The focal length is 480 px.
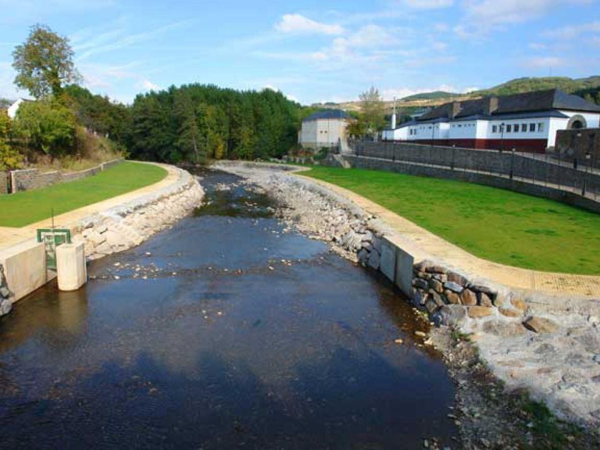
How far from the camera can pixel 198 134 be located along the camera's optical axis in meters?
77.6

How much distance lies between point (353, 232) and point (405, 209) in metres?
4.35

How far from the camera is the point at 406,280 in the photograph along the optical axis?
14.9 metres

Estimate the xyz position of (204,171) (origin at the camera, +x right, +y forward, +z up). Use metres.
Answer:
(-13.94, 68.99, 7.83)

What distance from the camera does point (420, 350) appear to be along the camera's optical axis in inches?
437

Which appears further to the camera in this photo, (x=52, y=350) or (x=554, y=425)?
(x=52, y=350)

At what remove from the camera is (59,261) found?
14.3 m

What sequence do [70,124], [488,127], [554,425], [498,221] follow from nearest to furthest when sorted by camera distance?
[554,425] → [498,221] → [70,124] → [488,127]

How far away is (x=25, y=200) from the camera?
23.5 m

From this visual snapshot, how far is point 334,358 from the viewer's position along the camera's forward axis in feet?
34.7

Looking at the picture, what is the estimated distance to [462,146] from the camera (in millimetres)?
50559

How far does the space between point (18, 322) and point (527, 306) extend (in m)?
12.5

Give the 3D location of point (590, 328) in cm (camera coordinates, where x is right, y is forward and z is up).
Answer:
(605, 1007, -215)

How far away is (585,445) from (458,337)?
398 cm

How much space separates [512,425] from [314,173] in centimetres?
4498

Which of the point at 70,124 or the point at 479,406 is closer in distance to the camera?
the point at 479,406

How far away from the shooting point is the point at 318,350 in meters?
10.9

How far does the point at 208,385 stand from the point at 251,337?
7.61 ft

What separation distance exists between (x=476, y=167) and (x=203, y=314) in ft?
108

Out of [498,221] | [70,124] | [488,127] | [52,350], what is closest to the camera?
[52,350]

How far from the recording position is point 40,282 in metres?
14.7

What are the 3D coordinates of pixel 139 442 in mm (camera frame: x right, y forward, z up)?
(-2584, 7591, -3499)

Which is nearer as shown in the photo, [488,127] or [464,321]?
[464,321]
